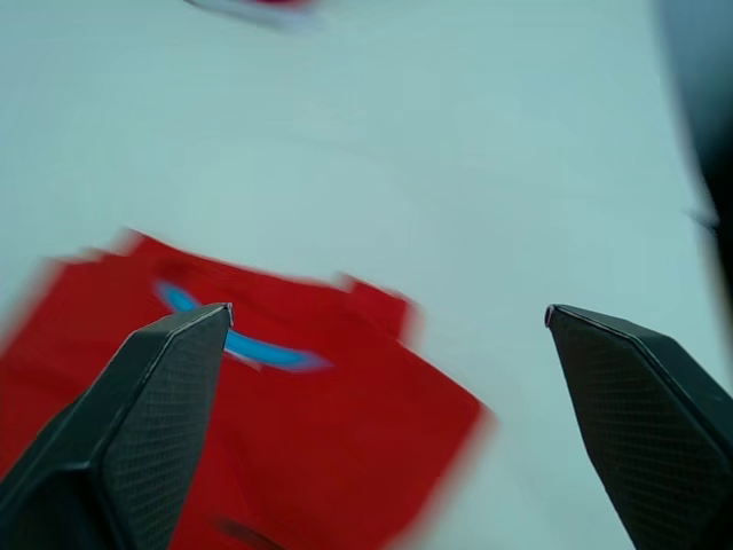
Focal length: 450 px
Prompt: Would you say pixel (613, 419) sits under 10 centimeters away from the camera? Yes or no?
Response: yes

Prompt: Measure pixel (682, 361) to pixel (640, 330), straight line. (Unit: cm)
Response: 0.9

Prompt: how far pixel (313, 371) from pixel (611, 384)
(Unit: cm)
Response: 17.6

